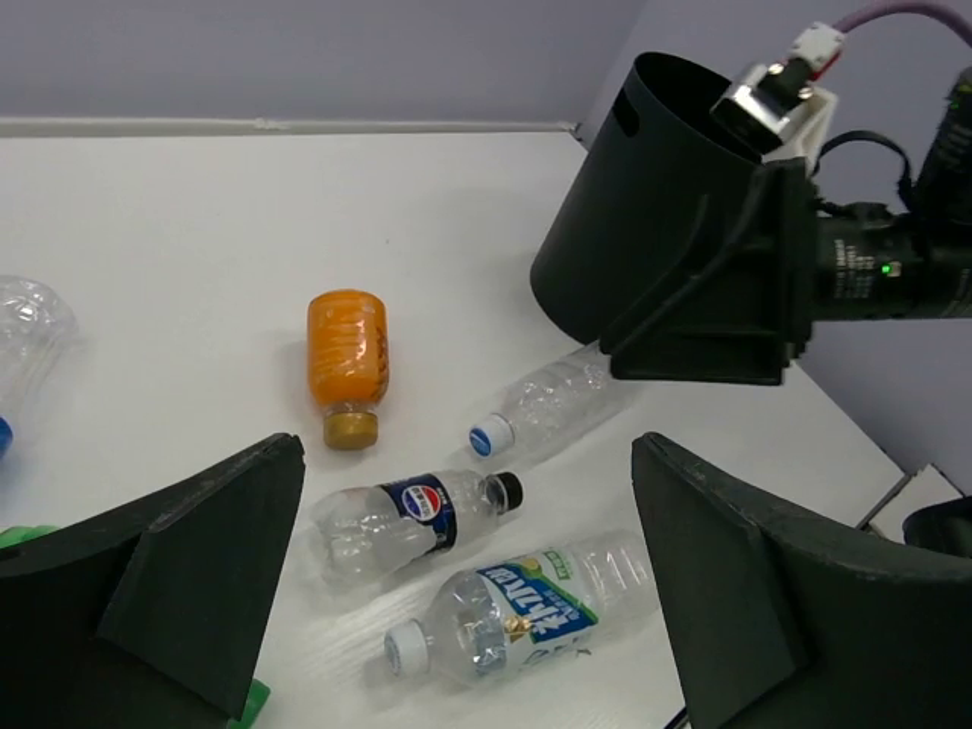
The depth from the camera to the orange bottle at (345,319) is 0.458m.
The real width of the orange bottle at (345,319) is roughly 0.059m.
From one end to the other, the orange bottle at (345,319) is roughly 0.124m.
